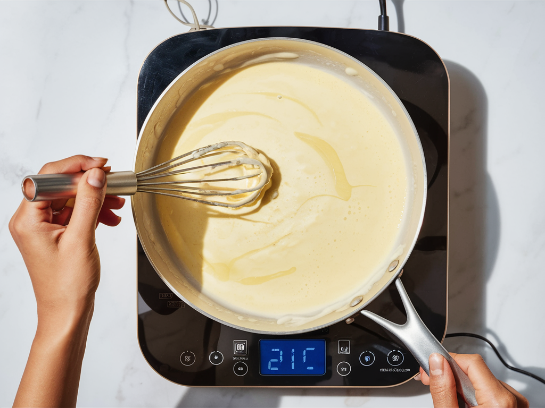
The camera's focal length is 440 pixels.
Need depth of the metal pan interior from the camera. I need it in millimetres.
457 mm
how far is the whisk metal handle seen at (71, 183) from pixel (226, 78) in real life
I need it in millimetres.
195 mm
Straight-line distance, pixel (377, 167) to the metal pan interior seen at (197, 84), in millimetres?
203 mm
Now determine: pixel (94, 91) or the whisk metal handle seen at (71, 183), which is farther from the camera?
Pixel (94, 91)
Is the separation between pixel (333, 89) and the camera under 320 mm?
No
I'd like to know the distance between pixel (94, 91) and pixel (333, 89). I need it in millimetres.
265 mm
